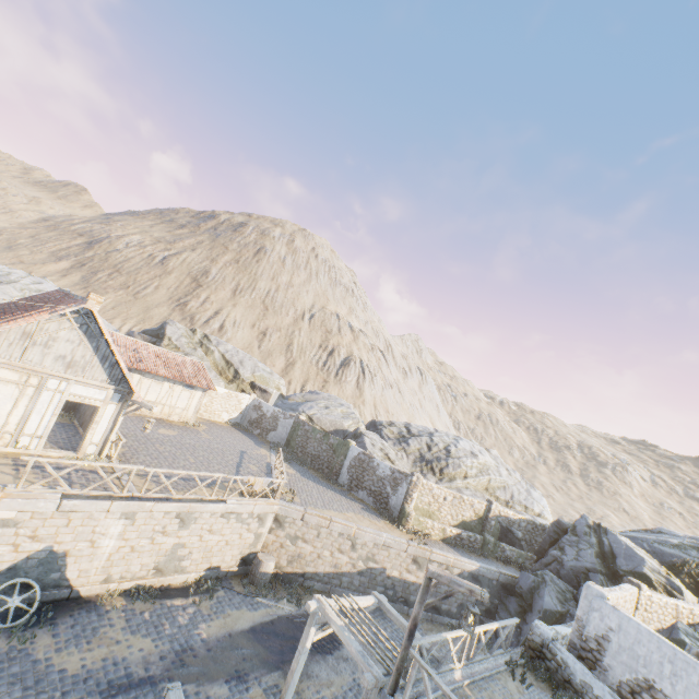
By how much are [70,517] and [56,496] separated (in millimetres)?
920

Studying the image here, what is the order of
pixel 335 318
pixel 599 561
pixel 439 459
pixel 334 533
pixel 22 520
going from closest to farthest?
pixel 22 520 < pixel 334 533 < pixel 599 561 < pixel 439 459 < pixel 335 318

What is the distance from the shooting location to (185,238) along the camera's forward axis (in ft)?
258

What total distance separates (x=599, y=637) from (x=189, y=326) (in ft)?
185

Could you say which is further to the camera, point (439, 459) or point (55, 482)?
point (439, 459)

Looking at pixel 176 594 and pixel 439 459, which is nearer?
pixel 176 594

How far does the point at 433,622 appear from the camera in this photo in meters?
18.8

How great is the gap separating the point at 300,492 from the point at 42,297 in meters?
16.3

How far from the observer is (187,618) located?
12609mm

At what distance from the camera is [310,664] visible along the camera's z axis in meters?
12.7

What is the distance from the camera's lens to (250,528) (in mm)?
16438

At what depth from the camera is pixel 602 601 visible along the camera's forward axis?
11.6 meters

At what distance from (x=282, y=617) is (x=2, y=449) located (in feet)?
40.6

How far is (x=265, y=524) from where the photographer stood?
17062 millimetres

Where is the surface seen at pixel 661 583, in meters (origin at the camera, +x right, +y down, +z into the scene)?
(15.75, 11.84, 17.66)

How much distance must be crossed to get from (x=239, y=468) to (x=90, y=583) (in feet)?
30.2

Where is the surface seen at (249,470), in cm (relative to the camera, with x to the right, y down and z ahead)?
(-604, 729, 2112)

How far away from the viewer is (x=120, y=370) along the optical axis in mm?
14477

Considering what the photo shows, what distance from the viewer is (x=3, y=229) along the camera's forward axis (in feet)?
214

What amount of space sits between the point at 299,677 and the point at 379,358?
65269 millimetres

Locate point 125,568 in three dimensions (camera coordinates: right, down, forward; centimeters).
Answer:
(-816, 796, 1270)

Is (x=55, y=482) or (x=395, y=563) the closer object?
(x=55, y=482)

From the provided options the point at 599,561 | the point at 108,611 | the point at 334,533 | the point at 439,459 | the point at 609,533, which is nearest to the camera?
the point at 108,611
